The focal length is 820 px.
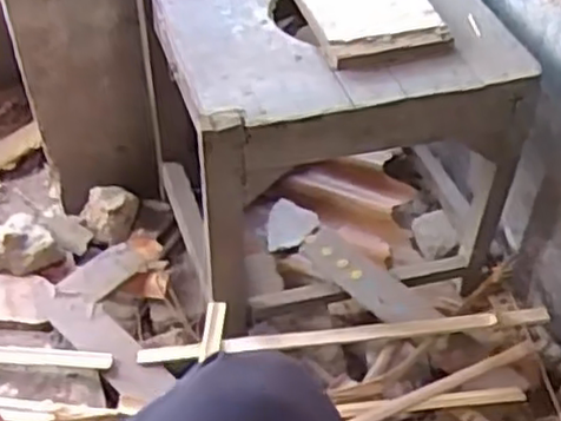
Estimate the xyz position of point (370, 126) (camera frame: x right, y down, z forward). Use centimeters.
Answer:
(10.4, -9.7, 94.3)

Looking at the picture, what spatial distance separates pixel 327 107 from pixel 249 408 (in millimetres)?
506

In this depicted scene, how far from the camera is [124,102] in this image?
1.332 metres

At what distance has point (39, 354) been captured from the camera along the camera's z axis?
1147 millimetres

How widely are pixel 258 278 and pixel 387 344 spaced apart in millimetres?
235

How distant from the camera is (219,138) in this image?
925mm

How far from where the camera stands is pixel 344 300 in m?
1.231

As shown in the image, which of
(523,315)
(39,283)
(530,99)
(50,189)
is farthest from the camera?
(50,189)

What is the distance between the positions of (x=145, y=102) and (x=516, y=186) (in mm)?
597

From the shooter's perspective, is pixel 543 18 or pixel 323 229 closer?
pixel 543 18

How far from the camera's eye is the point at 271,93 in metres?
0.936

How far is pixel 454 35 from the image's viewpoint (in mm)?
1010

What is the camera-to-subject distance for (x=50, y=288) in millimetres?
1225

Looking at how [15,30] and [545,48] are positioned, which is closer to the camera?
[545,48]

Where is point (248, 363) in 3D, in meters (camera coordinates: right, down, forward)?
(-0.020, 0.095, 0.508)

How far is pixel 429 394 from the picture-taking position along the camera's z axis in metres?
1.047

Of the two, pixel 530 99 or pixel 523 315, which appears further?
pixel 523 315

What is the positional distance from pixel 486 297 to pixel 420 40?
39.7cm

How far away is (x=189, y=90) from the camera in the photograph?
0.987 m

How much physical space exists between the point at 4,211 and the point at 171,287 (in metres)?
0.363

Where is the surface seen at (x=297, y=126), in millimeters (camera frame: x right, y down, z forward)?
(20, -95, 925)

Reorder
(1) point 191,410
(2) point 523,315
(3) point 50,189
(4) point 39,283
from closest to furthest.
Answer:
1. (1) point 191,410
2. (2) point 523,315
3. (4) point 39,283
4. (3) point 50,189

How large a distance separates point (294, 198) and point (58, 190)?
0.409 m
